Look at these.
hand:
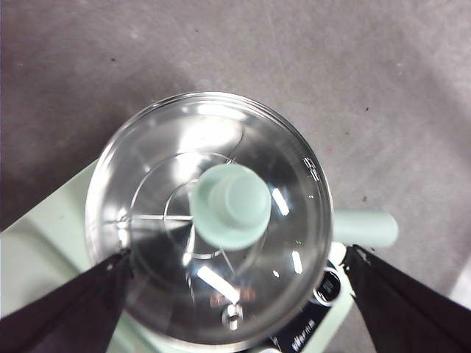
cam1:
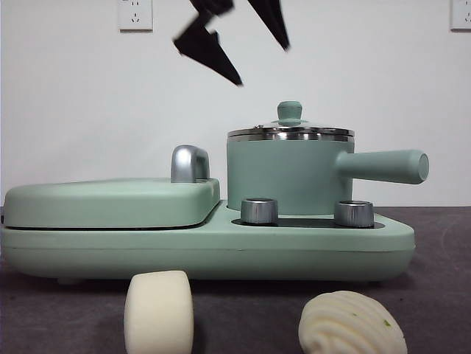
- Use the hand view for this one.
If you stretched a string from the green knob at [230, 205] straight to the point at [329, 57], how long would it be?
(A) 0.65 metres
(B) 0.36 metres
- (B) 0.36 metres
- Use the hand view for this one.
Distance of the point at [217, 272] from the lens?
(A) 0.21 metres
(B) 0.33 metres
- (A) 0.21 metres
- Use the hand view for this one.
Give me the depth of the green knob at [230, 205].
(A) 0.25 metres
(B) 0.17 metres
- (B) 0.17 metres
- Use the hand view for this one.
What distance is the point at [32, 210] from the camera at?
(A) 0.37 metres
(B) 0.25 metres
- (B) 0.25 metres
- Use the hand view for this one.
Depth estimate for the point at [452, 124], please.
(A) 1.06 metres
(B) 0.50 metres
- (B) 0.50 metres
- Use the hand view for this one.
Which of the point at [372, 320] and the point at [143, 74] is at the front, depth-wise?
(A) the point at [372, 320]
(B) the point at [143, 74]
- (A) the point at [372, 320]
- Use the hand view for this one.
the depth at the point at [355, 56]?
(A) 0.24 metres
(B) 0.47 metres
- (B) 0.47 metres
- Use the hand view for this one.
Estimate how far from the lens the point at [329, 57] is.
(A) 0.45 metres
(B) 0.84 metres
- (A) 0.45 metres
